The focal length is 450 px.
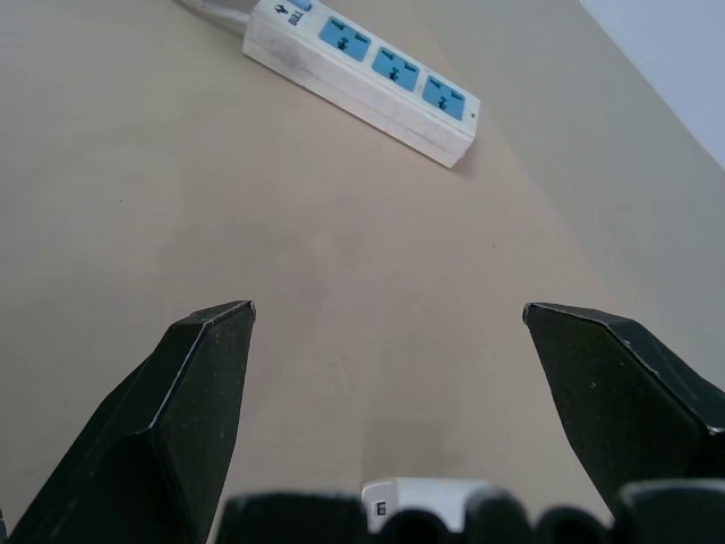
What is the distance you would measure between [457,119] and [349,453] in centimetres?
23.7

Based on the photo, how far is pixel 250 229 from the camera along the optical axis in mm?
255

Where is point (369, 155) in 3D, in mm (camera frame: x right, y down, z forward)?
(10, -85, 331)

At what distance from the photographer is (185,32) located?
1.011ft

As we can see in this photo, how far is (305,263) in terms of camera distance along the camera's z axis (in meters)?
0.260

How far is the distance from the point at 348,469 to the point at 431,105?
24.3 cm

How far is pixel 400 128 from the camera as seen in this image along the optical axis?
1.071ft

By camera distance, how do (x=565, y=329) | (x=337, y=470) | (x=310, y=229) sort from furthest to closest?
(x=310, y=229)
(x=337, y=470)
(x=565, y=329)

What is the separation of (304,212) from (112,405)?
22.4cm

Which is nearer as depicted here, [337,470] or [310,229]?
[337,470]

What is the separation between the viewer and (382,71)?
1.016 feet

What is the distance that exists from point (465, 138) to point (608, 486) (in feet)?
0.926

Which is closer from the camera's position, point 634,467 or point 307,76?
point 634,467

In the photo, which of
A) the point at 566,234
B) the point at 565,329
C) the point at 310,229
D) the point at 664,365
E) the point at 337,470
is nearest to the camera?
the point at 664,365

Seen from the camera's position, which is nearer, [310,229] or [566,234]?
[310,229]

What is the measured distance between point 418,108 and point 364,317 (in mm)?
156

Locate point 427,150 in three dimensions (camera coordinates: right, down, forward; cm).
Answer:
(5.4, -9.1, 33.8)

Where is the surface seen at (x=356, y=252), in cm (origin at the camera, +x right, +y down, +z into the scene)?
(0.0, -1.1, 28.0)

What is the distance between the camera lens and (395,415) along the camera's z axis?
0.770 ft

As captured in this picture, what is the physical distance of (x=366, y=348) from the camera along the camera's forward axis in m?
0.248

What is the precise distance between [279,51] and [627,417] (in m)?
0.303

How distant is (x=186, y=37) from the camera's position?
1.003ft

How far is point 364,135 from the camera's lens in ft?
1.109
